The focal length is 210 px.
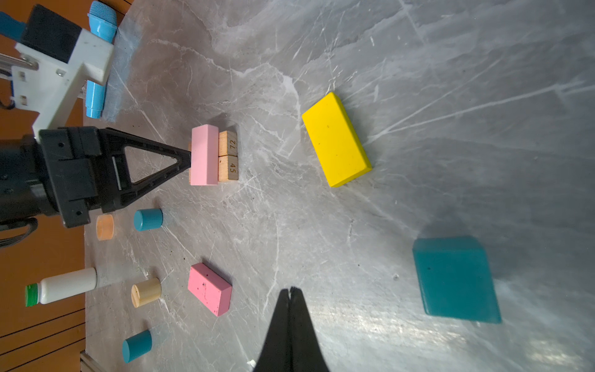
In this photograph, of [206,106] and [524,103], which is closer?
[524,103]

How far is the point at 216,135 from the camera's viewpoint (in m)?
0.222

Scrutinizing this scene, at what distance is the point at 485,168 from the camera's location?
0.117 m

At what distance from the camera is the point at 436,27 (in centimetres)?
13.2

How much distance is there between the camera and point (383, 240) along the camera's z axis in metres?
0.145

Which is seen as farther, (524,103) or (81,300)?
(81,300)

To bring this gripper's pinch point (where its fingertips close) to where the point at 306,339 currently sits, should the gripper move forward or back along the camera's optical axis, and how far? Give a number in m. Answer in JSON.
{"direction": "back", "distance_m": 0.029}

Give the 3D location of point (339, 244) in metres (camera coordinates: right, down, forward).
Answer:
(0.038, 0.047, 0.163)

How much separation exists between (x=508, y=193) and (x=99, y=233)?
2.067 feet

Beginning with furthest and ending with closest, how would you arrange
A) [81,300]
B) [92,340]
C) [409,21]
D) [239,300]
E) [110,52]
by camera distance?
[81,300] > [92,340] > [239,300] > [110,52] > [409,21]

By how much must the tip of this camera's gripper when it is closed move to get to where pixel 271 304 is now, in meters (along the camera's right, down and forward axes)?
(-0.018, 0.061, 0.105)

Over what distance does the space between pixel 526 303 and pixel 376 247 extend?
2.92 inches

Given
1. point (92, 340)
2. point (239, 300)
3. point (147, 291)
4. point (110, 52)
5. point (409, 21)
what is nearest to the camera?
point (409, 21)

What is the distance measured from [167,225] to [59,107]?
197mm

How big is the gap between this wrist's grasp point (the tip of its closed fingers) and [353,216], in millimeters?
83

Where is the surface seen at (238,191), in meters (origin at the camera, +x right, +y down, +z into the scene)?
(-0.058, 0.011, 0.230)

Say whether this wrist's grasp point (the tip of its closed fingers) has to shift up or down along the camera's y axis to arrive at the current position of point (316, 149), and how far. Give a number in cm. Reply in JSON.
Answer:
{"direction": "up", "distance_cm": 7.3}

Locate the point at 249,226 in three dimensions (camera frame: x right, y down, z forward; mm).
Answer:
(-44, 46, 220)

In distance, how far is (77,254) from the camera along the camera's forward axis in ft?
1.915

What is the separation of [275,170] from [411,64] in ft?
0.431

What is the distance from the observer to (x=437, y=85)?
0.131 m

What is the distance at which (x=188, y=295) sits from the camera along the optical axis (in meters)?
0.281

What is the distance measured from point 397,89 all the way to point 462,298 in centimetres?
12.0

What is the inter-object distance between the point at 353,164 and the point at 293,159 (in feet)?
0.203

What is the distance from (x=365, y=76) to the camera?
0.156 metres

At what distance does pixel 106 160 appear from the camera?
175mm

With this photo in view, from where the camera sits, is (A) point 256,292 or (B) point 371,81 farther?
(A) point 256,292
